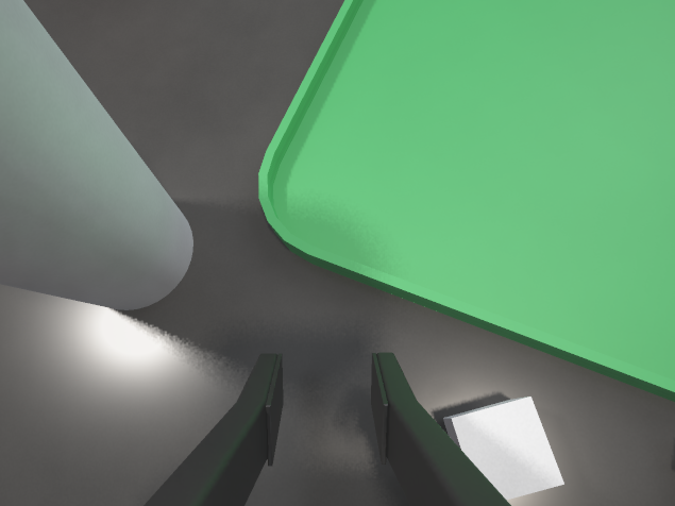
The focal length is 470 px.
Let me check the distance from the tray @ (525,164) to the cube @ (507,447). Approx. 10.7 centimetres.
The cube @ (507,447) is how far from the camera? Approx. 13.2 centimetres.
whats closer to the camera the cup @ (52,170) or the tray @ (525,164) The cup.
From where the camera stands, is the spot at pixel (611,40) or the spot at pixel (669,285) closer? The spot at pixel (669,285).
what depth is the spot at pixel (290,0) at Approx. 22.9 centimetres.
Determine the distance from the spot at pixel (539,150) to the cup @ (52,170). Approx. 16.5 centimetres.
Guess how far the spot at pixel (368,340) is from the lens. Approx. 17.1 centimetres.
